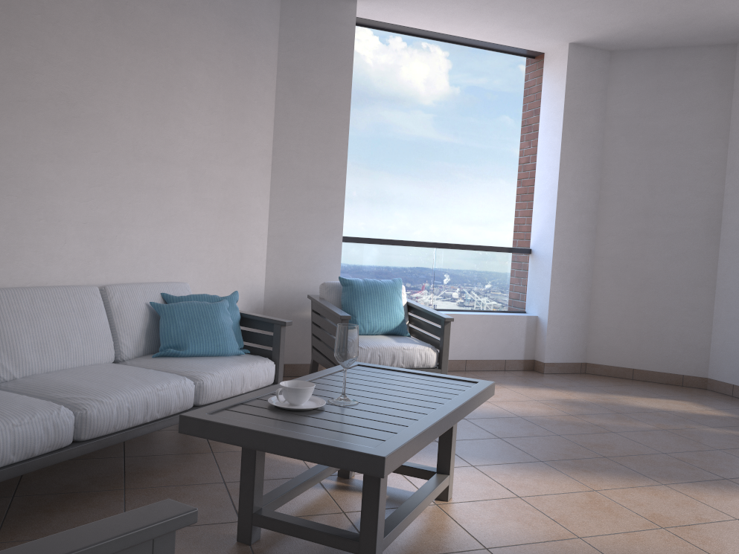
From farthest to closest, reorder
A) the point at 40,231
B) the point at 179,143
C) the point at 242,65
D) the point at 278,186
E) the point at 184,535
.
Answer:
the point at 278,186
the point at 242,65
the point at 179,143
the point at 40,231
the point at 184,535

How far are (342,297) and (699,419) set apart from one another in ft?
8.49

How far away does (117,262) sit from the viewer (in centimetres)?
359

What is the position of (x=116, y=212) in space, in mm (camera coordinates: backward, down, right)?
(-3555, -350, -1366)

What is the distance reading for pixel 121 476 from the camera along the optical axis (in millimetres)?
2798

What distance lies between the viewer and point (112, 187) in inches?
138

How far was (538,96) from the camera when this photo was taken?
20.1 ft

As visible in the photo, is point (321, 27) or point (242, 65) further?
point (321, 27)

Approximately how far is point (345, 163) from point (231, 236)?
1.13 meters

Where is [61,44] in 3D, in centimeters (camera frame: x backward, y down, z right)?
(-316, -112, -148)

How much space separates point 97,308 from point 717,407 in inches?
171

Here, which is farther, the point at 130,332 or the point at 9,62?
the point at 130,332

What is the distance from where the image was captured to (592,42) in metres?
5.66

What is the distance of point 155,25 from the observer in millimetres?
3704

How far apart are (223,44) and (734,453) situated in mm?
3954

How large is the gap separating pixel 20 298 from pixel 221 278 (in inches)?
66.5

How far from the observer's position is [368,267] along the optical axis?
5.58m

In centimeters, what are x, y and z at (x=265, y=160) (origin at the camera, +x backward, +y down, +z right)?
(-480, -85, -76)

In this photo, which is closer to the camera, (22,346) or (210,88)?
(22,346)

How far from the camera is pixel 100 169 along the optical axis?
3.43 meters

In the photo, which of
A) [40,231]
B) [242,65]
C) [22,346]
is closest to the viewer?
[22,346]

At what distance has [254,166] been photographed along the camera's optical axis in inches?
185

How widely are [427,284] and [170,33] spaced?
117 inches
